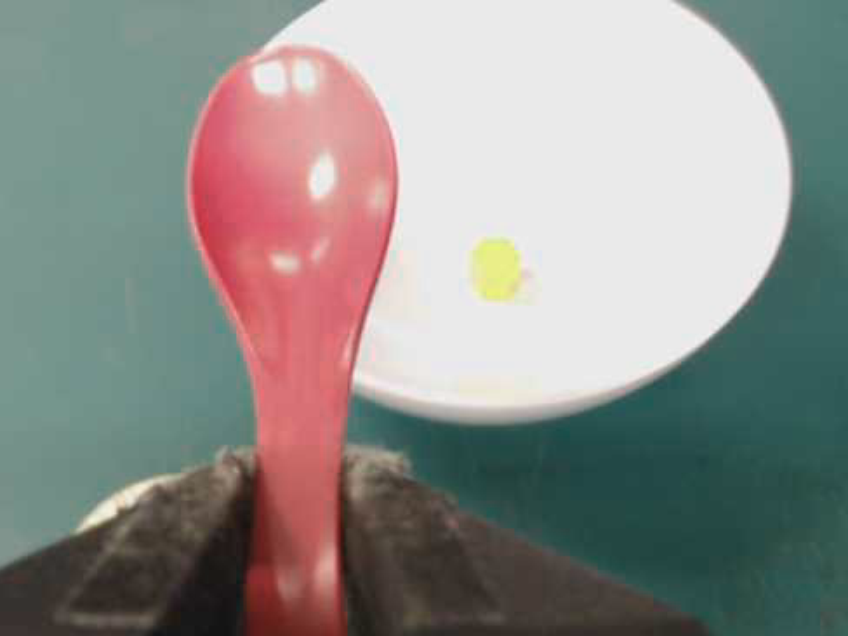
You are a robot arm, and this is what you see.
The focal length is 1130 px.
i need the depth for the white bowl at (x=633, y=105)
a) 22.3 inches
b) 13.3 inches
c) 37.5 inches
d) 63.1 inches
b
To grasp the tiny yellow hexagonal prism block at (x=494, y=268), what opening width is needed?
0.6 inches
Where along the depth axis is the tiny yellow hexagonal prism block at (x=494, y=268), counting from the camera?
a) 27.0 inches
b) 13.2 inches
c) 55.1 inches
b
